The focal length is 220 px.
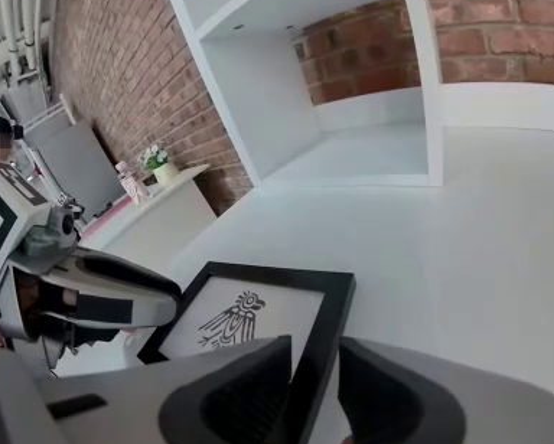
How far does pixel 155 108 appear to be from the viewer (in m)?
0.99

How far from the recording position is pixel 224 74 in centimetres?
29.1

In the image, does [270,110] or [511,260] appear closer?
[511,260]

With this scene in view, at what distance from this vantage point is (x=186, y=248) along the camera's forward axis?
1.014 ft

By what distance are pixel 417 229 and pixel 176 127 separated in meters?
1.11

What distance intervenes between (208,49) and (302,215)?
10.72 inches

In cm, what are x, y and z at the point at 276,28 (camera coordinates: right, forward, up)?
(-1.4, 31.4, 34.0)

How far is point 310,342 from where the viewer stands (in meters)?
0.12

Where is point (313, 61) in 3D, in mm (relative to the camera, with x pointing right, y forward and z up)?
(78, 464, 398)

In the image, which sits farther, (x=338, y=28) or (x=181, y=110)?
(x=181, y=110)

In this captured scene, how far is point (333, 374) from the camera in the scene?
0.11m

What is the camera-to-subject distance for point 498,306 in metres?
0.09

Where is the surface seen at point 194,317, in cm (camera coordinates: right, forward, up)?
(-7.0, 16.9, -7.8)

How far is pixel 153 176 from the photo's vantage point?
1306 millimetres

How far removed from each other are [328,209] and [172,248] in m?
0.83

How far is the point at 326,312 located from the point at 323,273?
0.03m

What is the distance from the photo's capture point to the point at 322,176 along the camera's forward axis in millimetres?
289

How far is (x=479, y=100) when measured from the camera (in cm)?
24.7

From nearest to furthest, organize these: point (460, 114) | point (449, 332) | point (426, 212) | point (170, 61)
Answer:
point (449, 332) < point (426, 212) < point (460, 114) < point (170, 61)

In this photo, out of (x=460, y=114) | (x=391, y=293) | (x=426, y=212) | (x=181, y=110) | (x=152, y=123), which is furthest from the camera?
(x=152, y=123)

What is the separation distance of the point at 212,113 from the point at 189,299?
2.581 ft

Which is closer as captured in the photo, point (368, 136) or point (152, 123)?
point (368, 136)

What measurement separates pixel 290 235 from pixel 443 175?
192 mm
